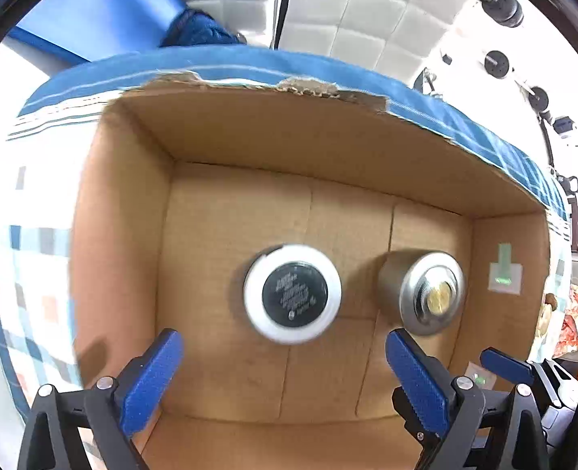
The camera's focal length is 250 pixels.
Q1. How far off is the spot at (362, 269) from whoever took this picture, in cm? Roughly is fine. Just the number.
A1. 20

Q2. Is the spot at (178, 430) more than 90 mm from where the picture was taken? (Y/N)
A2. Y

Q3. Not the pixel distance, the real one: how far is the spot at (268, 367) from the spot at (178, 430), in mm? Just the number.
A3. 104

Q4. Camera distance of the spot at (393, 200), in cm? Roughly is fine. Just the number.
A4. 21

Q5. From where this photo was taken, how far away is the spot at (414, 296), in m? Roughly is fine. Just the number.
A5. 0.16

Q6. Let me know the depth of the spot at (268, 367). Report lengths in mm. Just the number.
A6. 191

